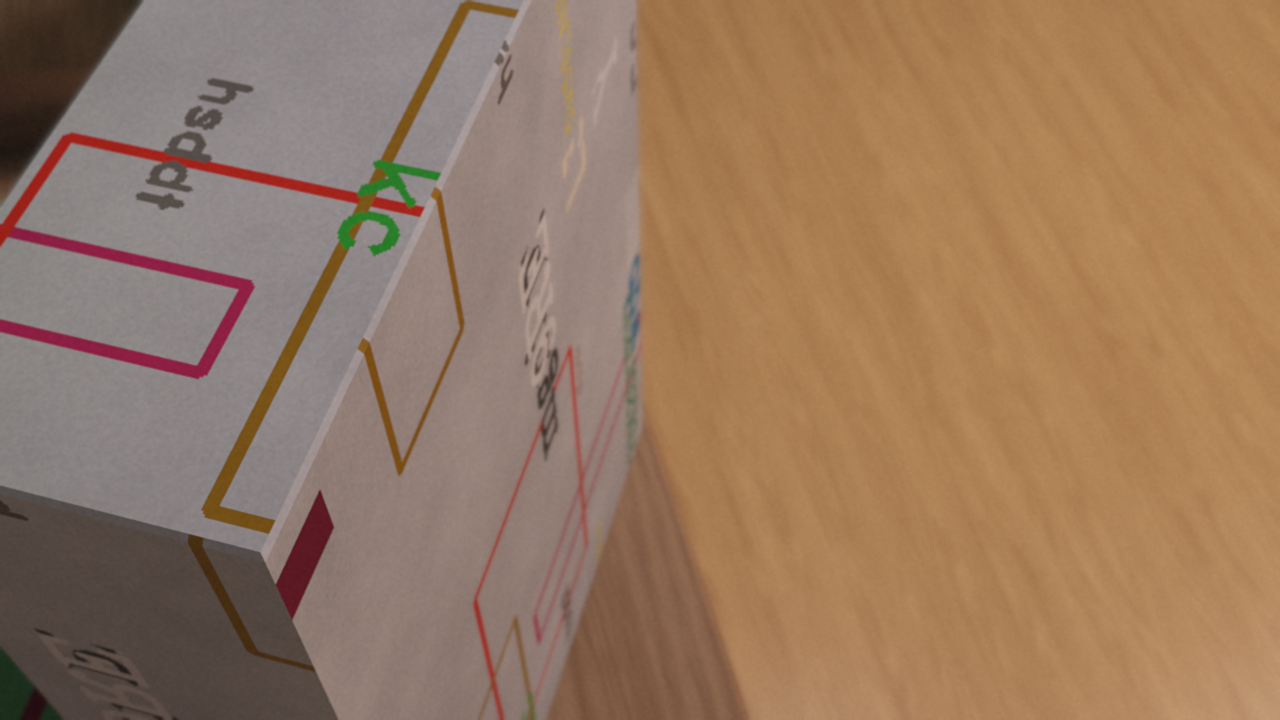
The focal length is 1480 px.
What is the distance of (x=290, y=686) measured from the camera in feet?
0.687

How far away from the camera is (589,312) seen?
32.6 cm

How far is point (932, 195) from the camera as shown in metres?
1.288

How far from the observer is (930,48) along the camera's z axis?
1.393 metres

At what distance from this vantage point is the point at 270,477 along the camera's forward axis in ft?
0.594

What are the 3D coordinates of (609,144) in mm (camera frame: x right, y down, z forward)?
(-6, -45, 308)

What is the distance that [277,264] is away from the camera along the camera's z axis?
20.0cm

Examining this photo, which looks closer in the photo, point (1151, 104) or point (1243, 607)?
point (1243, 607)

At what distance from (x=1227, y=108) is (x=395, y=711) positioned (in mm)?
1273

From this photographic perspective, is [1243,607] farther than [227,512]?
Yes

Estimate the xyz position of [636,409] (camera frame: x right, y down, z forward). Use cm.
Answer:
(-0.1, 1.4, 41.8)

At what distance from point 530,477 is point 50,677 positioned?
0.332ft

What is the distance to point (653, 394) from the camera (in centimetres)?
117.2

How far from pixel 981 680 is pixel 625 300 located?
2.453 feet

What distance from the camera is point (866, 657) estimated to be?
1042 millimetres

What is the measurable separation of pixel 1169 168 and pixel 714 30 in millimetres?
433

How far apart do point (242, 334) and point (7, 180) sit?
0.346 meters

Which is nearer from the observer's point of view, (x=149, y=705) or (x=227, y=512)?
(x=227, y=512)

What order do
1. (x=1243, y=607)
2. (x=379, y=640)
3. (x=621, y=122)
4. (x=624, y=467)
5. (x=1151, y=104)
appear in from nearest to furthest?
1. (x=379, y=640)
2. (x=621, y=122)
3. (x=624, y=467)
4. (x=1243, y=607)
5. (x=1151, y=104)

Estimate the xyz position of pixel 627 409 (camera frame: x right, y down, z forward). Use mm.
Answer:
(-3, 13, 403)

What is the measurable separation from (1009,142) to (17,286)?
1212mm

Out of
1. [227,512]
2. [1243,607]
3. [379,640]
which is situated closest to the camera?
[227,512]

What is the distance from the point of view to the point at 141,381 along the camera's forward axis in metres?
0.189
